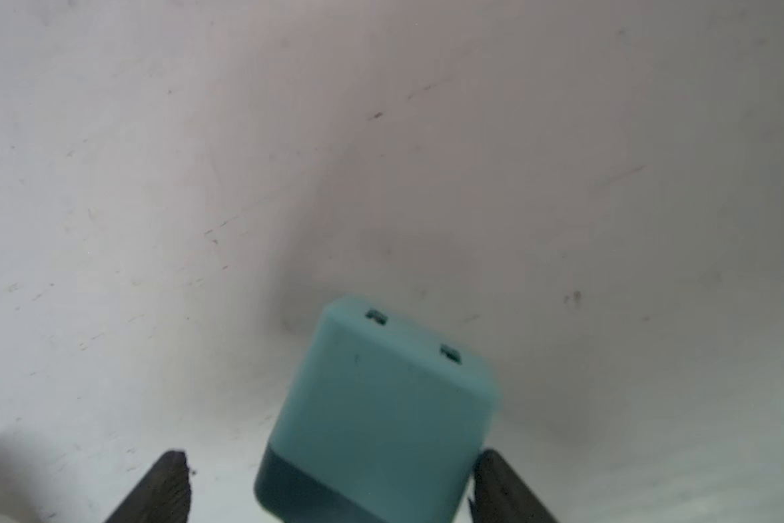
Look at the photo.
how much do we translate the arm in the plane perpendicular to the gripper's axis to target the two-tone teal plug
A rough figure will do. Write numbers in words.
One centimetre to the right, one centimetre up
